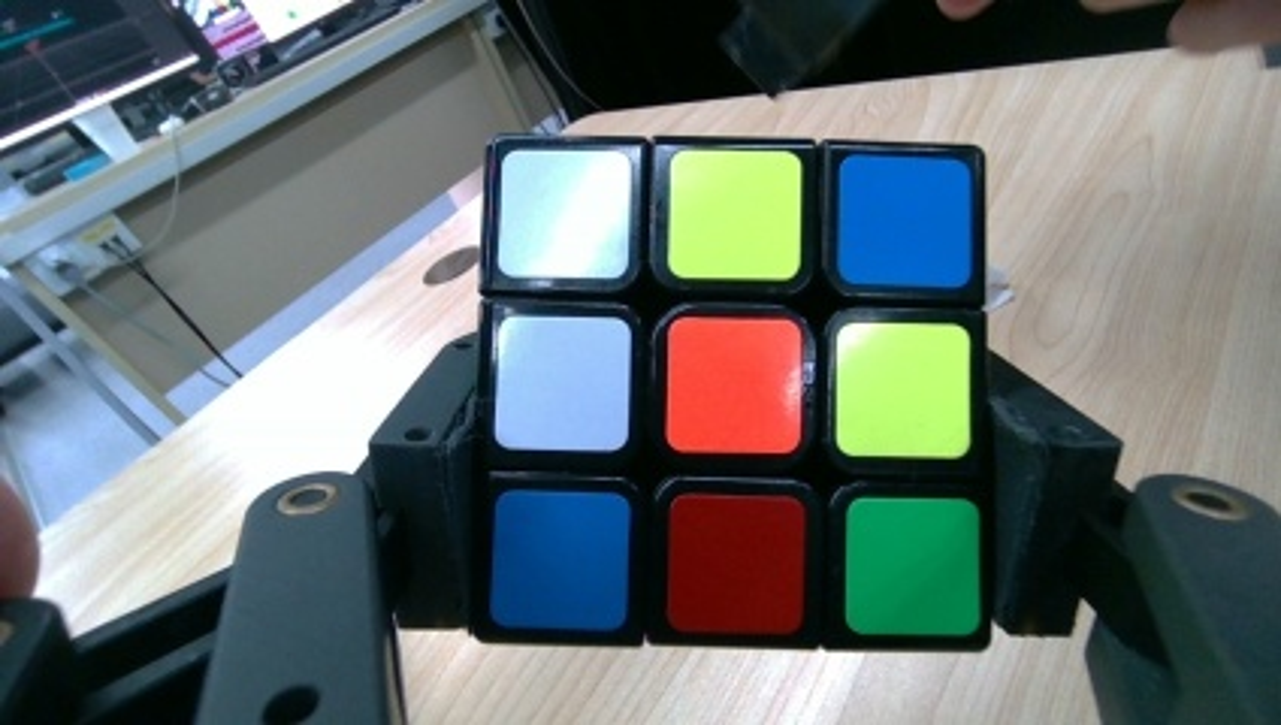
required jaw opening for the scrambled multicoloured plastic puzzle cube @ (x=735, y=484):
6.2 cm
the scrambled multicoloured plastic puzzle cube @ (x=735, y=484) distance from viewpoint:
8.0 cm
